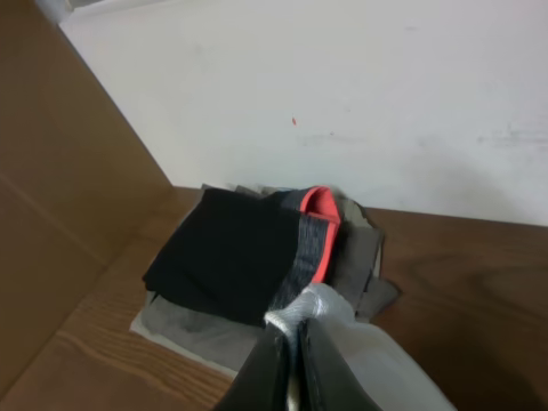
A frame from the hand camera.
**Find the depth of the surface at <127, 228>. (Unit: cm)**
The camera is 74 centimetres from the surface at <127, 228>.

**Find the depth of the surface at <200, 309>. (Unit: cm)**
The camera is 47 centimetres from the surface at <200, 309>.

**Find the depth of the surface at <59, 313>. (Unit: cm)**
The camera is 64 centimetres from the surface at <59, 313>.

**Find the depth of the surface at <329, 117>. (Unit: cm)**
The camera is 50 centimetres from the surface at <329, 117>.

**Find the depth of the surface at <81, 256>. (Unit: cm)**
The camera is 66 centimetres from the surface at <81, 256>.

**Find the depth of the surface at <349, 384>. (Unit: cm)**
The camera is 6 centimetres from the surface at <349, 384>.

**how far the surface at <349, 384> from the surface at <200, 309>
(Unit: cm)**
Looks like 44 centimetres.

